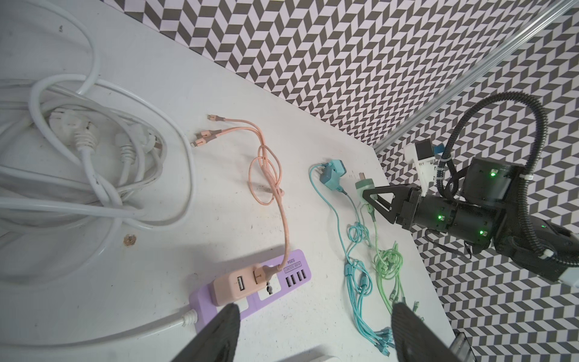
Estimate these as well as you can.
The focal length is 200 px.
At a constant speed, which of the purple power strip or the plug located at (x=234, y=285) would the camera reach later if heading straight for it?
Answer: The purple power strip
Compared with the plug, does the purple power strip need the focus ring turned more toward infinity?
Answer: Yes
